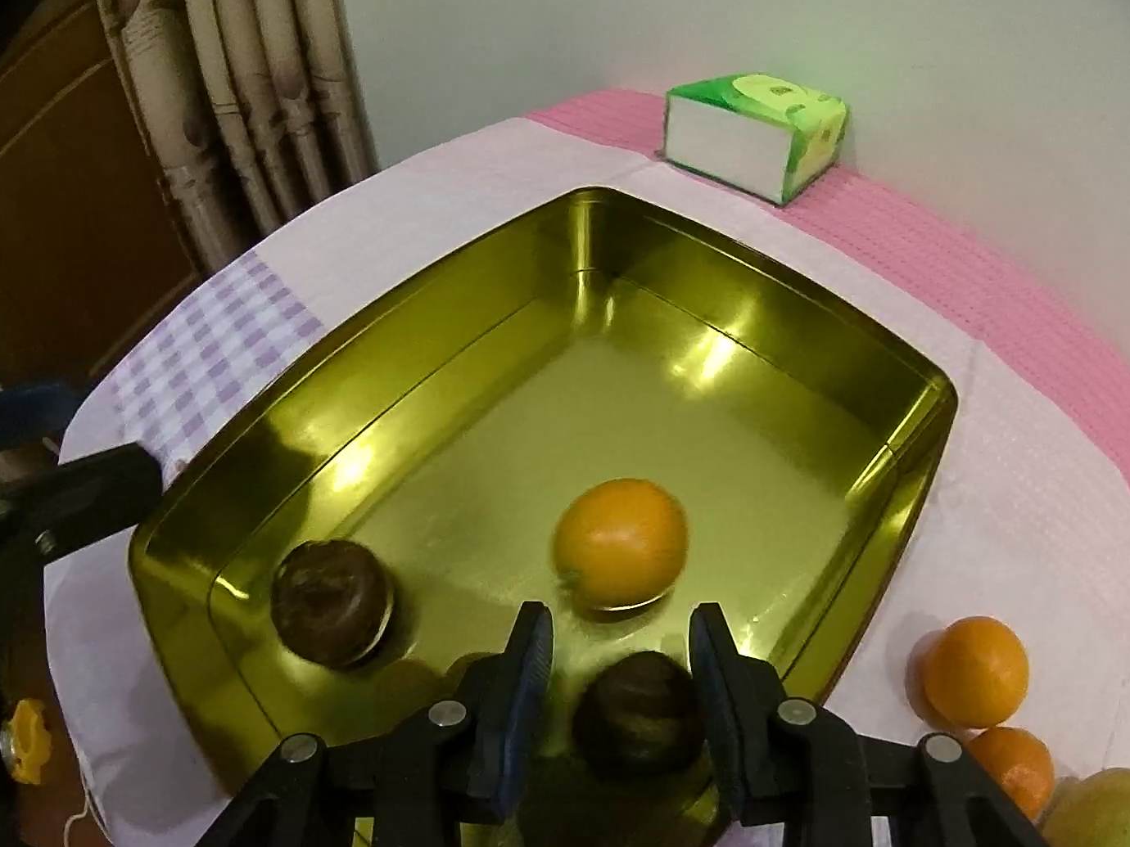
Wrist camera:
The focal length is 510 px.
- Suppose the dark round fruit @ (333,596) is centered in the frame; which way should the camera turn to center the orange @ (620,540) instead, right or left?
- right
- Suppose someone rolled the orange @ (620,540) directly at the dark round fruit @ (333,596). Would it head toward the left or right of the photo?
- left
